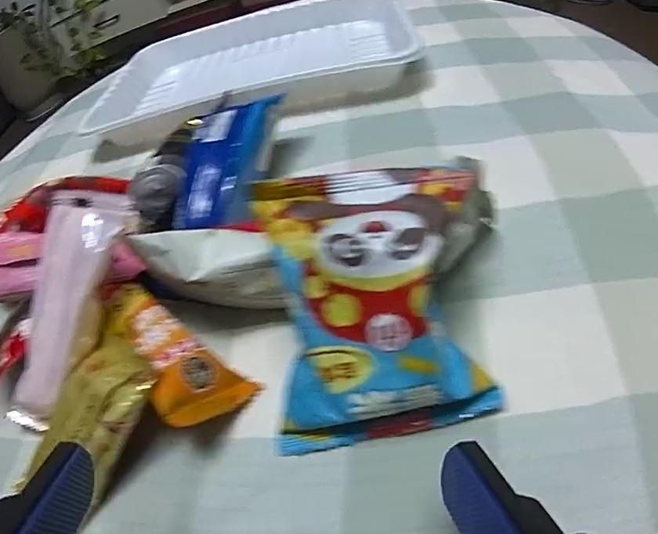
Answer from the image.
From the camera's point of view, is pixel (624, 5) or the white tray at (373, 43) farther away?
Pixel (624, 5), I'd say.
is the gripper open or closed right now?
open, with nothing between the jaws
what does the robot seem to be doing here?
it looks like it's about to pick up packaged snacks, maybe to put them in the empty container.
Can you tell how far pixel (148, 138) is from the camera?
Its depth is about 336 mm.
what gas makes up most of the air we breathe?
nitrogen
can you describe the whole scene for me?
a bunch of colorful wrapped packets is piled on a table with a green and white checkered cloth, including a blue and red one with a cartoon panda-like face. an empty white plastic tray sits behind them, and there's a leafy plant in the top left. two dark blue gripper tips show at the bottom edge.
